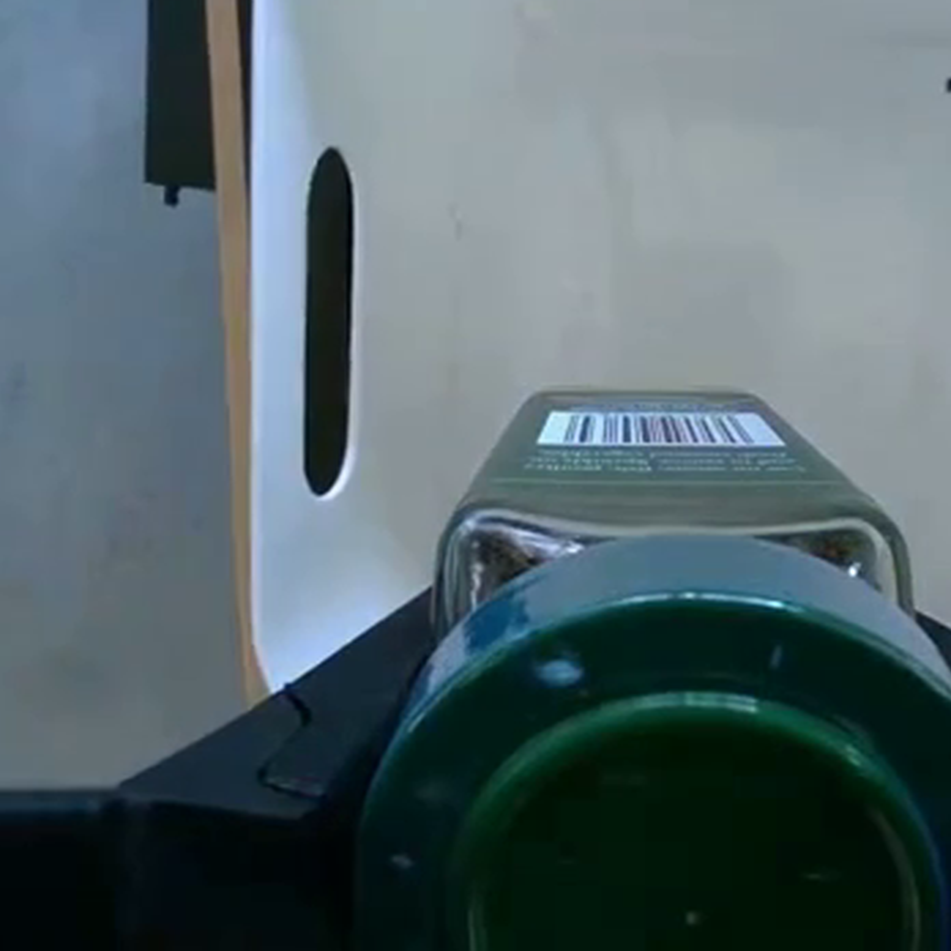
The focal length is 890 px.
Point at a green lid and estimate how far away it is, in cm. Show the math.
Location: (695, 812)
Edge pixels: (465, 821), (916, 821)
Span in pixels = 916 - 465 = 451 px
Actual span ~ 3.0 cm
Depth = focal length * actual span / span in pixels = 890 * 3.0 / 451 = 5.9 cm
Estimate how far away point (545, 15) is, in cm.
18.5
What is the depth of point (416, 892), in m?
0.061
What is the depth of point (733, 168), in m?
0.184
